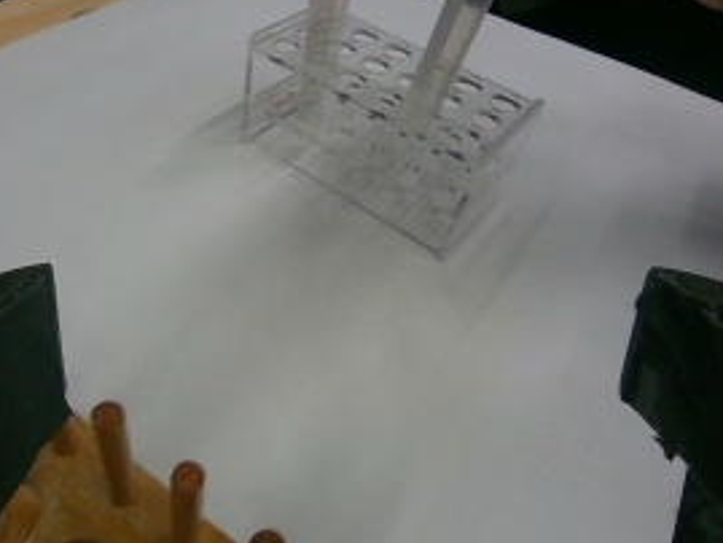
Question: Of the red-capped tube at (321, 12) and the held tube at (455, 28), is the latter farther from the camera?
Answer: No.

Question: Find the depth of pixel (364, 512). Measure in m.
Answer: 0.239m.

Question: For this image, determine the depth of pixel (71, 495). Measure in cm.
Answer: 19.3cm.

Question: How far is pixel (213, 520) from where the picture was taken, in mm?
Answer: 223mm.

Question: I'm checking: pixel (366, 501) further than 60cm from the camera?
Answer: No.

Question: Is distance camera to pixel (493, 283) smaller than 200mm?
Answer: No.

